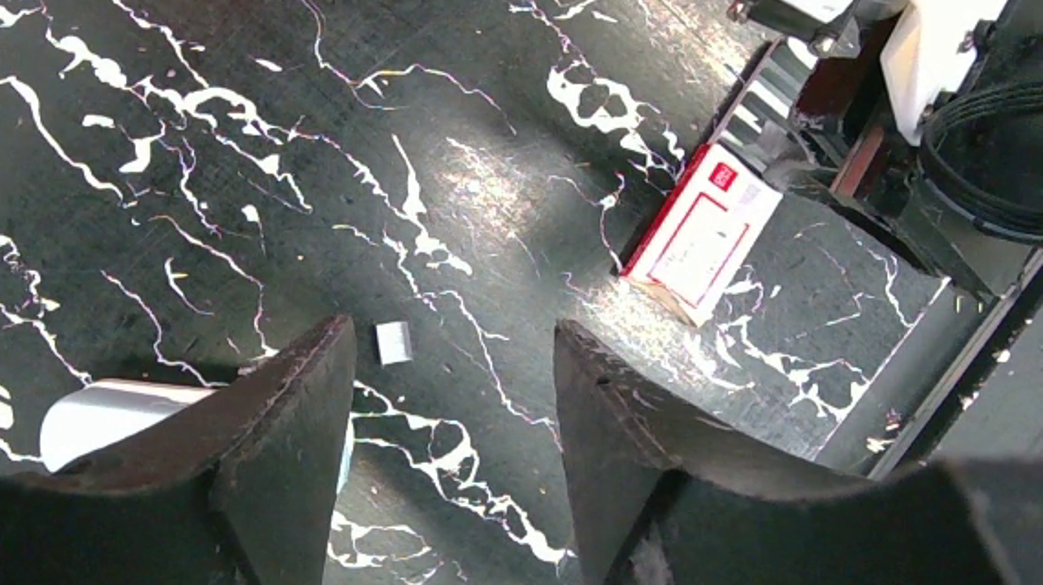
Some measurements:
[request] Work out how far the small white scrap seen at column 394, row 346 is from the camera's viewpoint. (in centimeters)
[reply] 29.2 centimeters.
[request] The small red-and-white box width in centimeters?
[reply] 4.1 centimeters.
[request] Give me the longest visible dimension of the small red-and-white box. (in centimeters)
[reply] 6.8 centimeters.
